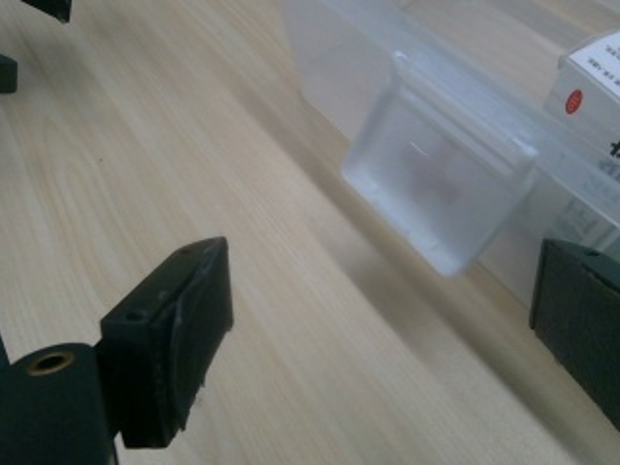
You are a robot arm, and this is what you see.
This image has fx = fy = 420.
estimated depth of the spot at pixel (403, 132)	15.7cm
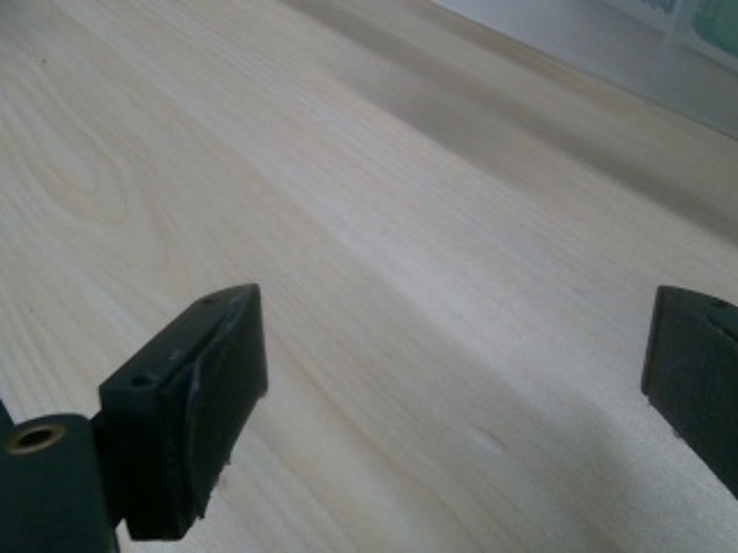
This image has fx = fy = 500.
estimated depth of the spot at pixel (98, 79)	23.2cm
